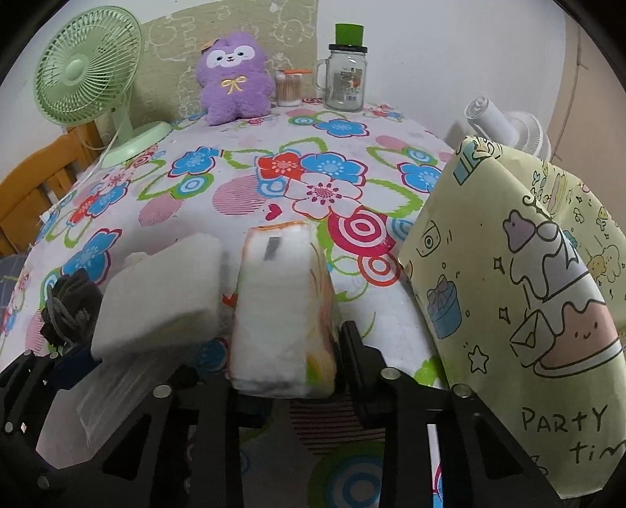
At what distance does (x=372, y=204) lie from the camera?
20.2 centimetres

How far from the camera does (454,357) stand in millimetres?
98

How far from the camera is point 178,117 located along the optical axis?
427 mm

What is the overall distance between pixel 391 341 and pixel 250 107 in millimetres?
421

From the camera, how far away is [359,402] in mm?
69

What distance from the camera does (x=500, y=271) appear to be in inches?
2.65

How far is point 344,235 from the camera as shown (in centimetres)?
17.7

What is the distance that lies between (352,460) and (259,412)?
0.209 ft

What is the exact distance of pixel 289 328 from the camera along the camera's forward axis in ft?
0.195

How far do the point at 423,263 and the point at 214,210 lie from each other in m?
0.172

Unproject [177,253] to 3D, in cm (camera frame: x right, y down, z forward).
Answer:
(-7.5, -0.8, 12.1)

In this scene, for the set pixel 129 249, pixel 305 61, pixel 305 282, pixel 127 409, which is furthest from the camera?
pixel 305 61

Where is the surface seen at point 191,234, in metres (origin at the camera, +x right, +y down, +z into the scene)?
(-0.098, -0.027, 0.179)

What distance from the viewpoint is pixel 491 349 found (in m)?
0.072

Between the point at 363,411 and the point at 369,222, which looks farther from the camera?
the point at 369,222

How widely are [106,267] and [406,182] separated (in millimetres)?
304

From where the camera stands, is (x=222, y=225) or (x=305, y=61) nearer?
(x=222, y=225)

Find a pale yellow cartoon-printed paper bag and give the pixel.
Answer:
(520, 297)
